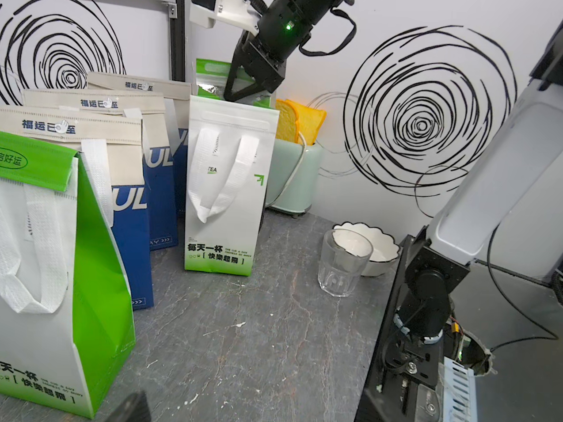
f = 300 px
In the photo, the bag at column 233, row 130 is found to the left of the gripper.
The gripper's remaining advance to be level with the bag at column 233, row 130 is 0.38 metres.
